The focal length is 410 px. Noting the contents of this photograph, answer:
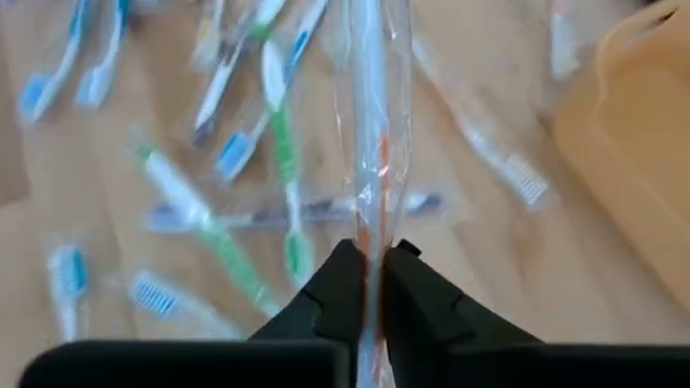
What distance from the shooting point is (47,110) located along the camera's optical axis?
0.272 m

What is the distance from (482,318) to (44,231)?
10.74 inches

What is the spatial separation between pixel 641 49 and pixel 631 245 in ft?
0.433

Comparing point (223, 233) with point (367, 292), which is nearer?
point (367, 292)

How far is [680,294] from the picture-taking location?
0.798 feet

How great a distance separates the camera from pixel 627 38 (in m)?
0.248

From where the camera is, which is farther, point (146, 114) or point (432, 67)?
point (432, 67)

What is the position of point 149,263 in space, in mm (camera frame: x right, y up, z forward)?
(-117, -42, 241)

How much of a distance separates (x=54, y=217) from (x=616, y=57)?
1.219 ft

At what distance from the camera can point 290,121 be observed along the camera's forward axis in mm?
282

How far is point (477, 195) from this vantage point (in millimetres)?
273

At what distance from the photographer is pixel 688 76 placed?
0.299 metres

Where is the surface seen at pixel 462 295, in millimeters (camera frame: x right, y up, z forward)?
(21, -18, 75)

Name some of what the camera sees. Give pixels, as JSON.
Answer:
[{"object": "wrapped toothbrush", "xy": [368, 110]}]

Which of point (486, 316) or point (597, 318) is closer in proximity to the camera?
point (486, 316)

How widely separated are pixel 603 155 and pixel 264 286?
0.705 ft

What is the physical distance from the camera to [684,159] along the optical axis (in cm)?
29.0

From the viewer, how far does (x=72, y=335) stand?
0.734 ft
